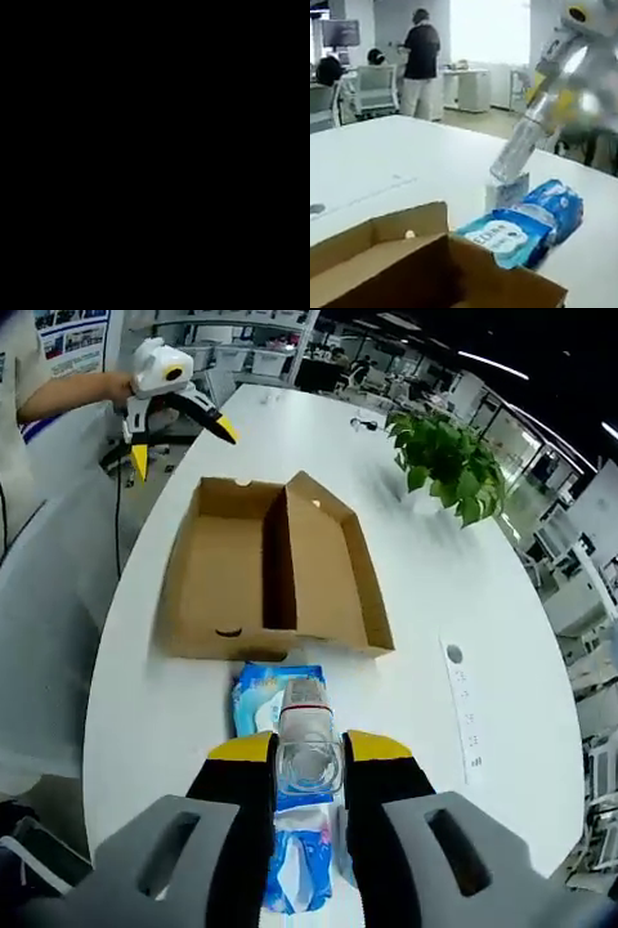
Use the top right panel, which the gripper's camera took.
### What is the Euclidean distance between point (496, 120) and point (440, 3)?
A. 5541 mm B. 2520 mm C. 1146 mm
B. 2520 mm

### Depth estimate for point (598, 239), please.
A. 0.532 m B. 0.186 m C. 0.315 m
A. 0.532 m

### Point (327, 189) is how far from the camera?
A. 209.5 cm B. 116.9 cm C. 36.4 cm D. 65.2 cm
D. 65.2 cm

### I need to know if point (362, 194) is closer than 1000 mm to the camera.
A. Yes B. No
A. Yes

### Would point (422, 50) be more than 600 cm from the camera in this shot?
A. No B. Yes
A. No

